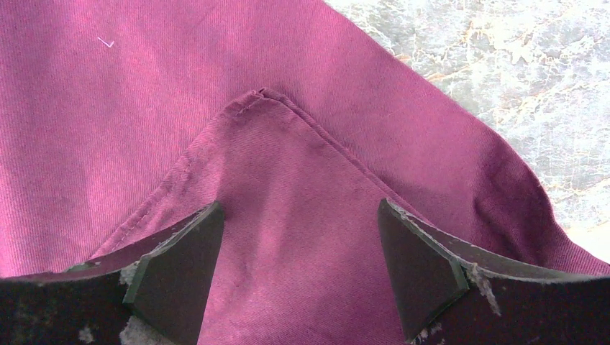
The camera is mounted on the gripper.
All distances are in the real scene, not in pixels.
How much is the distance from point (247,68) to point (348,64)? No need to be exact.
2 in.
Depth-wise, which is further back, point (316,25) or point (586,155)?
Point (586,155).
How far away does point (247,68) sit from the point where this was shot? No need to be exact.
5 in.
